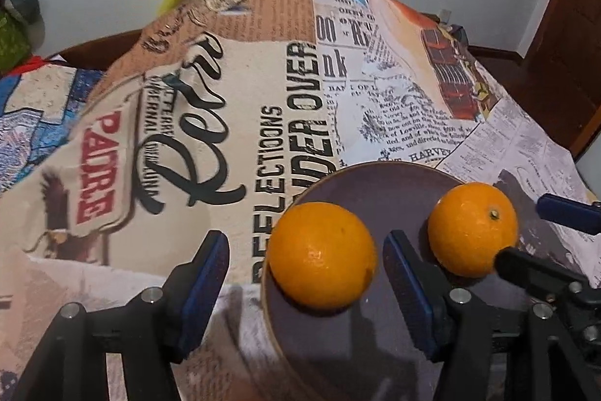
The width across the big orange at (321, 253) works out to 6.0cm.
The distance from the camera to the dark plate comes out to 14.9cm.
